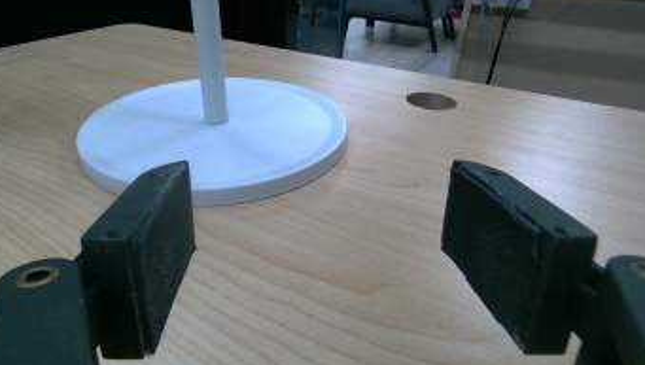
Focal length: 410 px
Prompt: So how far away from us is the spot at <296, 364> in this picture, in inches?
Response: Depth: 6.3 in.

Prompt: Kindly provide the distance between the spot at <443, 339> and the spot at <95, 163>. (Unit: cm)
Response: Approximately 23.0 cm.

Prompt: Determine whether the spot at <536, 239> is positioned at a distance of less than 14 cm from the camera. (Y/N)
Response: Y

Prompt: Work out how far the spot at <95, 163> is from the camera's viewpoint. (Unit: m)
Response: 0.260 m, roughly.

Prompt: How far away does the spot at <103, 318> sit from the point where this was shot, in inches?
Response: It's roughly 2.7 in from the lens.

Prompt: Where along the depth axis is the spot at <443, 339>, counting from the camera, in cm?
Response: It's roughly 17.6 cm from the lens.

